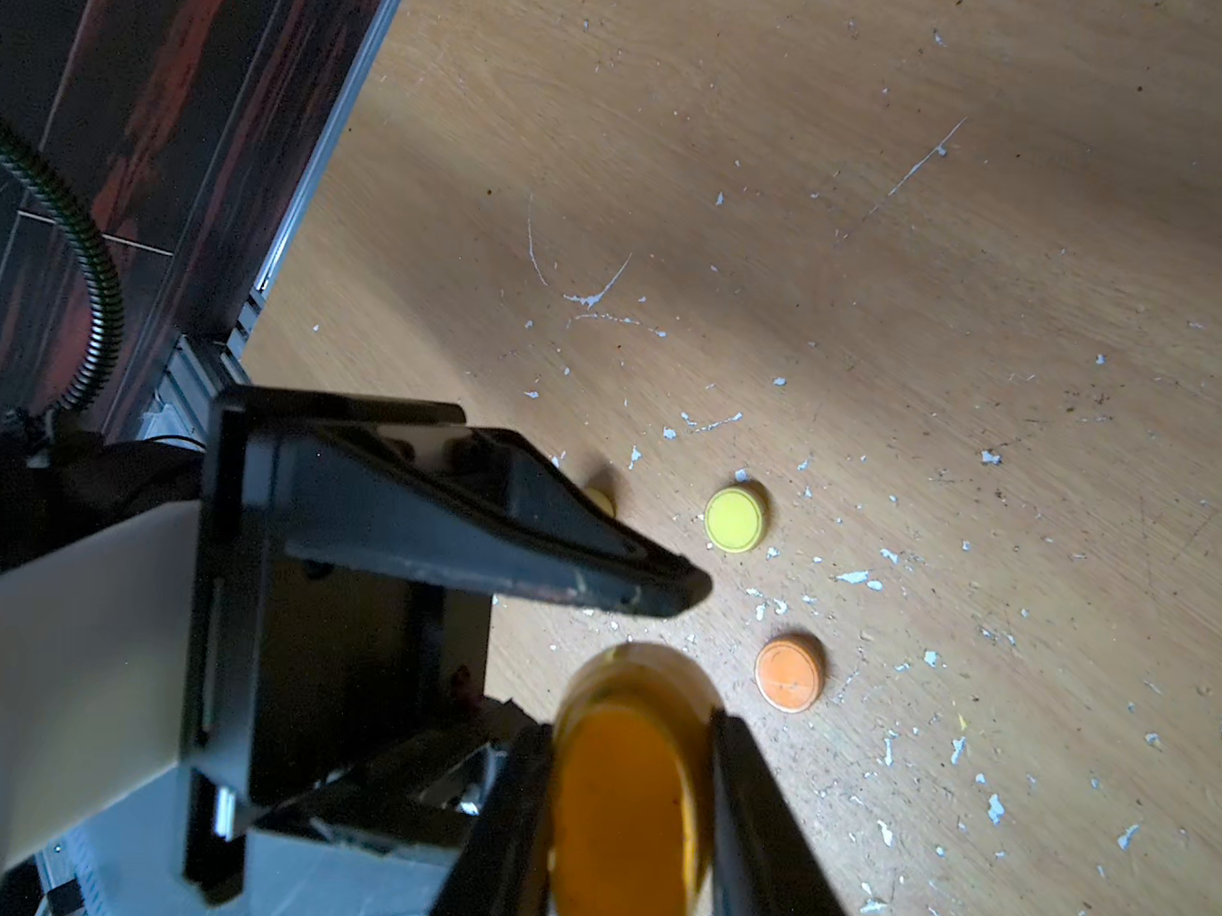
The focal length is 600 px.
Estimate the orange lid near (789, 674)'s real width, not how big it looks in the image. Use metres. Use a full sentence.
The true width of the orange lid near (789, 674) is 0.032 metres.

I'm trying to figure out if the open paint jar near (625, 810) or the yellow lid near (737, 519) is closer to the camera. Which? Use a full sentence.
Of the open paint jar near (625, 810) and the yellow lid near (737, 519), the one in front from the camera's view is the open paint jar.

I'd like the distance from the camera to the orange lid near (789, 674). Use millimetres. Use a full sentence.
In this image, the depth of the orange lid near (789, 674) is roughly 299 millimetres.

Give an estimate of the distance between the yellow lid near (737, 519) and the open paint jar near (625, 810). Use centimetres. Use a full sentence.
The yellow lid near (737, 519) and the open paint jar near (625, 810) sit about 24.5 centimetres from each other.

